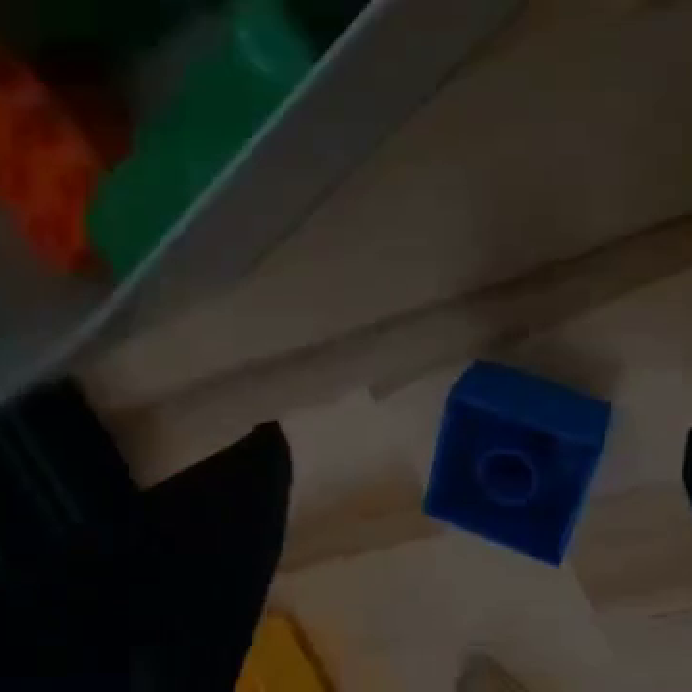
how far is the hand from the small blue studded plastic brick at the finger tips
18 mm
